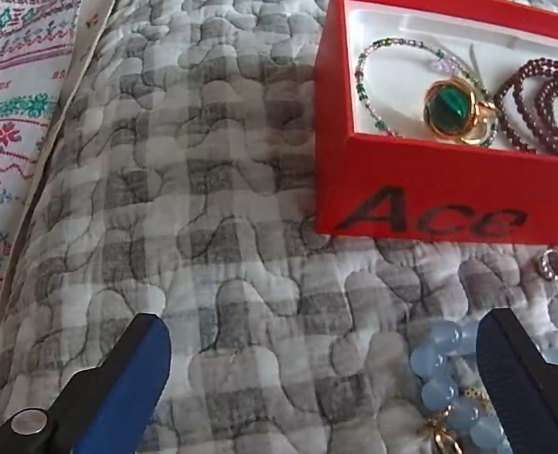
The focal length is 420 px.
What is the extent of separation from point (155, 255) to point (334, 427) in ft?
0.278

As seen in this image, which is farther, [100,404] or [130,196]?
[130,196]

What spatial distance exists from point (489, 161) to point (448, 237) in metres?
0.049

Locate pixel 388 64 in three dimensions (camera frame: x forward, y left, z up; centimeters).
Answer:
(18.6, -4.2, 6.3)

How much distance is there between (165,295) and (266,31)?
14.6 cm

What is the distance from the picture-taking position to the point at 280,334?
165 millimetres

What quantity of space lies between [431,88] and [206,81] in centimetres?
10.5

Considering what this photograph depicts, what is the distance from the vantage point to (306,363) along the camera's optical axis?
0.528 feet

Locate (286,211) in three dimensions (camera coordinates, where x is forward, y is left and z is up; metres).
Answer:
(0.191, -0.003, 0.006)

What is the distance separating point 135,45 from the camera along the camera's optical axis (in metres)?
0.238

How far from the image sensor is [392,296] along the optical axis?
177 millimetres

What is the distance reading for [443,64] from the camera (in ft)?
0.637

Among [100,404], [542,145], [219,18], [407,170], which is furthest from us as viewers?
[219,18]

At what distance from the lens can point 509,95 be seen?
0.190 metres

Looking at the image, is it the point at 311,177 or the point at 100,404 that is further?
the point at 311,177

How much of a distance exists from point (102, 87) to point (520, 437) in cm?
22.1

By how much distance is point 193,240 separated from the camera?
0.595ft

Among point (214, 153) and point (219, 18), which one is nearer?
point (214, 153)

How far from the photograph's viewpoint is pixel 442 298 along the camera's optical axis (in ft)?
0.585

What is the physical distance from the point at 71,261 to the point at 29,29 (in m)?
0.188

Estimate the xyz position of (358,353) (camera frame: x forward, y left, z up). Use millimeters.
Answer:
(164, -26, -43)

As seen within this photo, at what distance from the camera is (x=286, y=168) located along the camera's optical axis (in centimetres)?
20.1

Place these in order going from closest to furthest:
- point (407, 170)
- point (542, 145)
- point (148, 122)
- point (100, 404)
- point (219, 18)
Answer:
point (100, 404) < point (407, 170) < point (542, 145) < point (148, 122) < point (219, 18)
